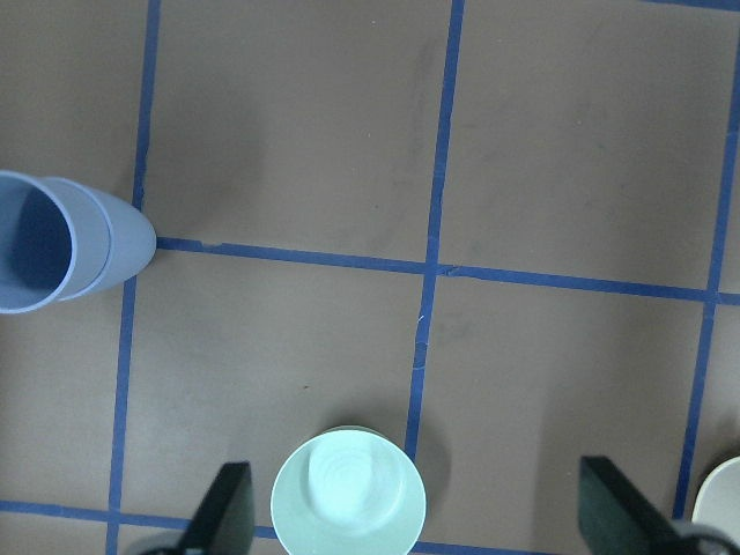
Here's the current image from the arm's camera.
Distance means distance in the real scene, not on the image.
The point at (244, 516) and the point at (63, 19) are 45 centimeters apart.
The point at (722, 261) lies at roughly 45 centimeters from the camera.
Comparing the point at (63, 19) with the point at (244, 516), the object at greater depth is the point at (63, 19).
The estimated depth of the point at (383, 171) from the camera is 44 centimeters.
The distance from the camera to the point at (179, 71) is 43 centimeters.
The camera sees the point at (376, 527) at a depth of 45 centimeters.
The point at (98, 66) appears at a camera distance of 43 centimeters.
